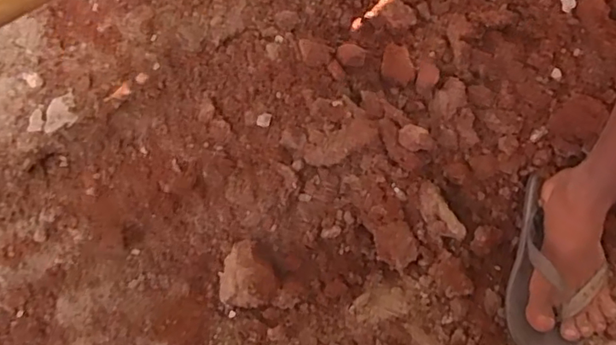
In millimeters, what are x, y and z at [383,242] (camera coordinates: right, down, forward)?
(95, 88, 696)

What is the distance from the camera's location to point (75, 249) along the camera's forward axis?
72.5cm

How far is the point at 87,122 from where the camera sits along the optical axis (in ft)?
2.40

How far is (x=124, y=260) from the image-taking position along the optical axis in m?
0.72

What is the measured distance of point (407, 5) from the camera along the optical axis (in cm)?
77.8

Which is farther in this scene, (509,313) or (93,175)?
(93,175)

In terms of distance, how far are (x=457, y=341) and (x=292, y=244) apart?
0.784 feet

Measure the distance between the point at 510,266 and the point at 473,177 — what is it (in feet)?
0.41

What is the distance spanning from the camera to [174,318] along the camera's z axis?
2.308 feet

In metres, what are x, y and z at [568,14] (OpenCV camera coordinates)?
(0.352, -0.214, 0.743)

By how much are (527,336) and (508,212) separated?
0.16 m

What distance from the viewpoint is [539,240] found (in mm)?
697

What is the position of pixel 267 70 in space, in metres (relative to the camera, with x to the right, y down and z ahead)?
(-0.057, -0.143, 0.765)

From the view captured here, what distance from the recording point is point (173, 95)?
2.509 ft

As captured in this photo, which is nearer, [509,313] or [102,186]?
[509,313]

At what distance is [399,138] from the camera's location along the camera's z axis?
0.71m

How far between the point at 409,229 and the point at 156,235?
33.6 centimetres

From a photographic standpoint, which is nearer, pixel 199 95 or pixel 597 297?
pixel 597 297

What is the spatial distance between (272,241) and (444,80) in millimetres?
312

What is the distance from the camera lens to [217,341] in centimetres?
68.6

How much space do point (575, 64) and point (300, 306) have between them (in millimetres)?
475
